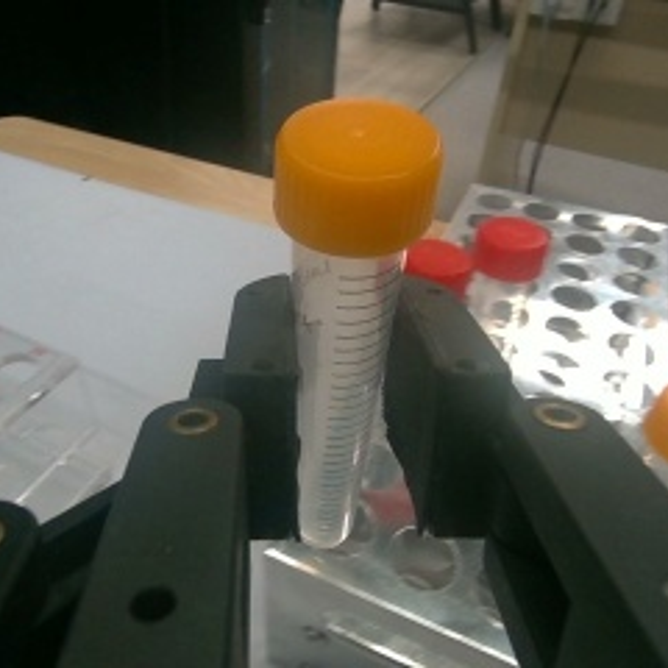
Input: If the red cap near (513, 240) slid sideways at a constant speed, which way, right or left, would get it out of the photo later?
(1) left
(2) right
Output: (1)
Input: To bring the orange-capped tube near (357, 157) into the middle of the view after focusing on the red cap near (513, 240), should I tell the operator to pan right or left?
(1) left
(2) right
Output: (1)
Input: Suppose you skip the orange-capped tube near (357, 157) except when it is farther from the camera than the red cap near (513, 240). Do you skip the orange-capped tube near (357, 157)?
(1) yes
(2) no
Output: (1)
